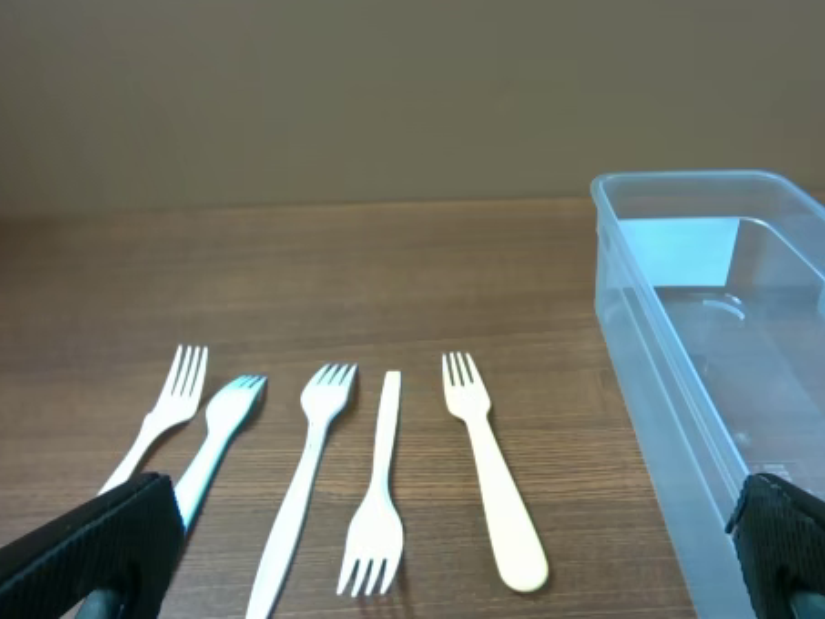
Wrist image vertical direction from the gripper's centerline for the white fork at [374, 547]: Down
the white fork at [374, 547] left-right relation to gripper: Left
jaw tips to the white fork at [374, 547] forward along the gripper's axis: 0.125 m
